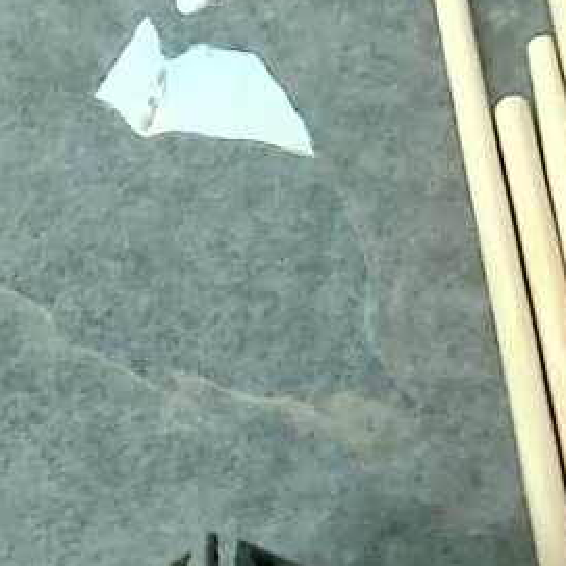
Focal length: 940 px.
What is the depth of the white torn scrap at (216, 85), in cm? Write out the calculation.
Actual span ≈ 1.8 cm
Opposite edges: (199, 136), (229, 50)
Apparent span = √((229 − 199)² + (136 − 50)²) = 91 px
Depth = focal length × actual span / apparent span = 940 × 1.8 / 91 = 18.6 cm
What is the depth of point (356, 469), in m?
0.15
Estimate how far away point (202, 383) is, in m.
0.16
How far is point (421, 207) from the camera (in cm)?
16.2
